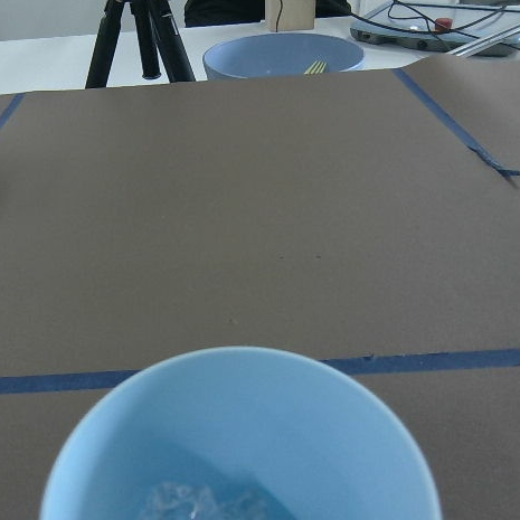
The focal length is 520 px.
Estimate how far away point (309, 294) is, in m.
0.273
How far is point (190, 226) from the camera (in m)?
0.332
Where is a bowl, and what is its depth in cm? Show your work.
Location: (267, 55)
Edges: (204, 59), (360, 48)
Span in the image = sqrt((360 - 204)^2 + (59 - 48)^2) = 156 px
True span ≈ 19.2 cm
Distance from the camera = focal length * true span / span in the image = 520 * 19.2 / 156 = 64.0 cm
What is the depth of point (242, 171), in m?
0.386
